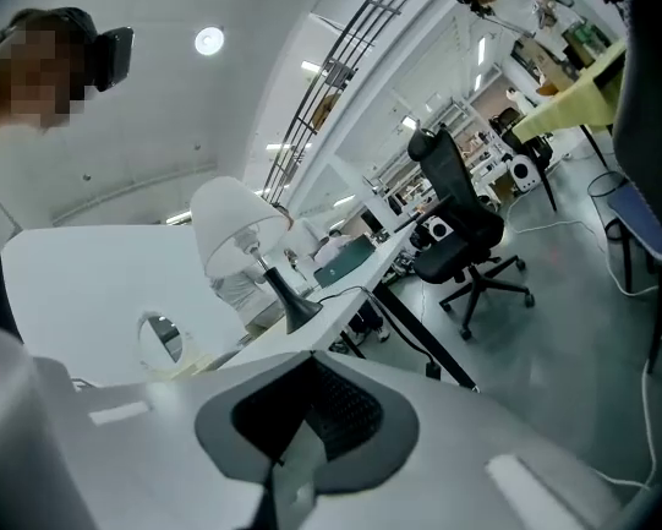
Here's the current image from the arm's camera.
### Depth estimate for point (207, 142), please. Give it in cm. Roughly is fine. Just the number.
415

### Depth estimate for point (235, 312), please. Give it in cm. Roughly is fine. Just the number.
204

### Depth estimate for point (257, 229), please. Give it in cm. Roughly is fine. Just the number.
41

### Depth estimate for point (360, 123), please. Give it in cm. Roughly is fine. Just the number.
268

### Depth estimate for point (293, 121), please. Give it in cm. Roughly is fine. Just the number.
322

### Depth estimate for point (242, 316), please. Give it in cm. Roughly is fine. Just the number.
128

